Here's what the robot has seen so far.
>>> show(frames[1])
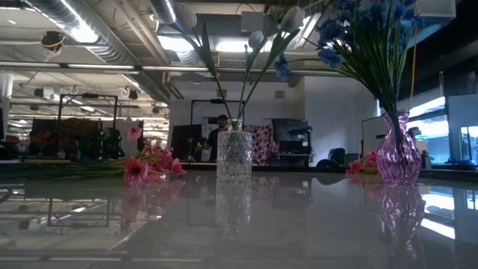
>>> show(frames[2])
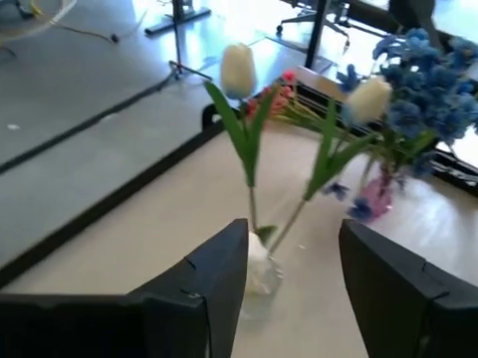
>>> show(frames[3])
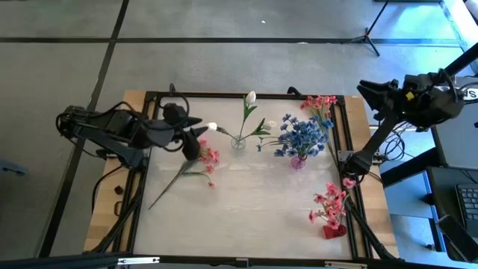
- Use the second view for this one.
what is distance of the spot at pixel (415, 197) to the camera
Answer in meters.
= 0.597
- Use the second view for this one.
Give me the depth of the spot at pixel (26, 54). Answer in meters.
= 2.422
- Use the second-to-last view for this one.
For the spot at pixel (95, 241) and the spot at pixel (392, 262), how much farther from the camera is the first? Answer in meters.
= 0.432
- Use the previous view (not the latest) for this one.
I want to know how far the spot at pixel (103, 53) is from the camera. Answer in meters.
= 2.477
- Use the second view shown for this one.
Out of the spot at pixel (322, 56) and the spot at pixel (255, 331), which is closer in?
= spot at pixel (255, 331)
